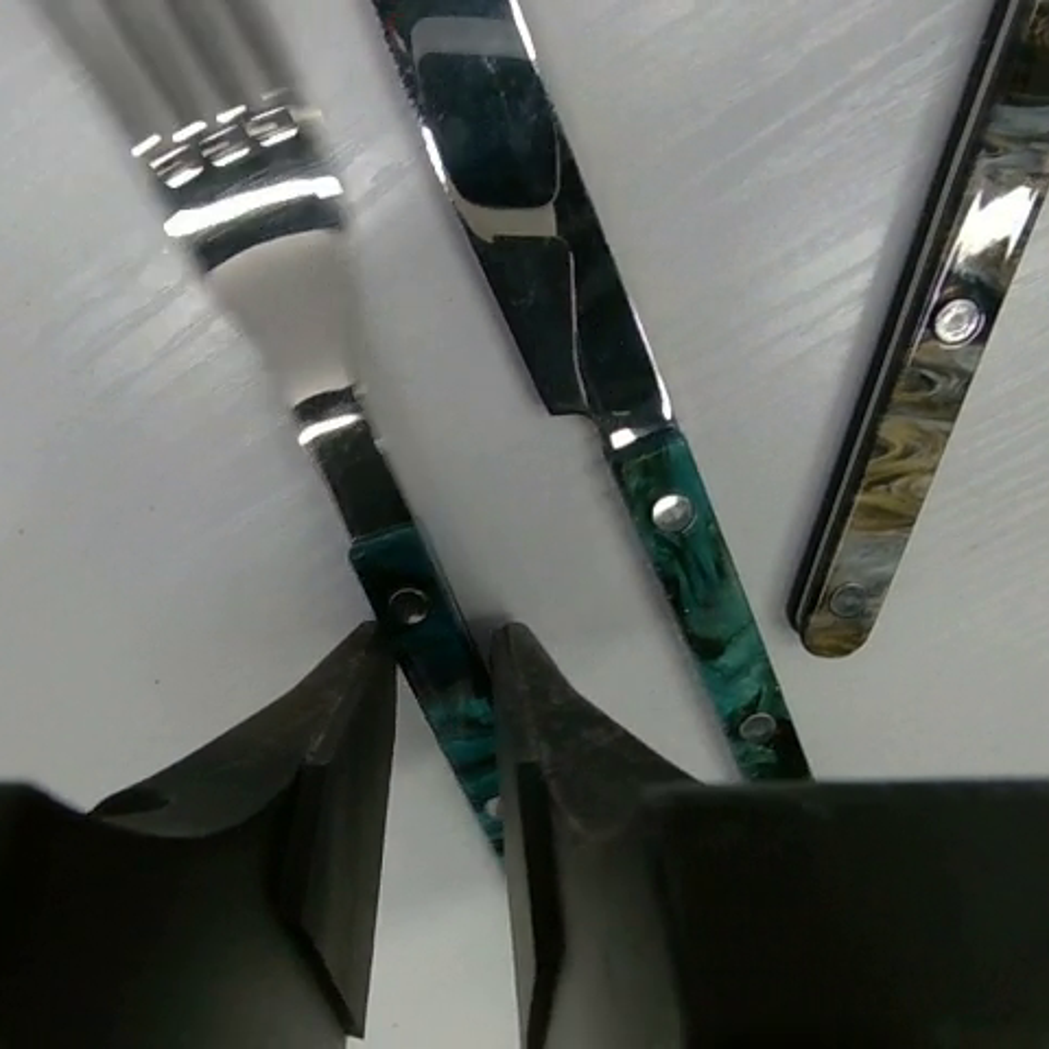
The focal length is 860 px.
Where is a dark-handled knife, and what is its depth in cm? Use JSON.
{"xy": [1045, 44], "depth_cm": 10.5}
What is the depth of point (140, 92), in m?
0.110
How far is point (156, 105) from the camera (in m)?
0.111
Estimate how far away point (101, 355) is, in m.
0.126
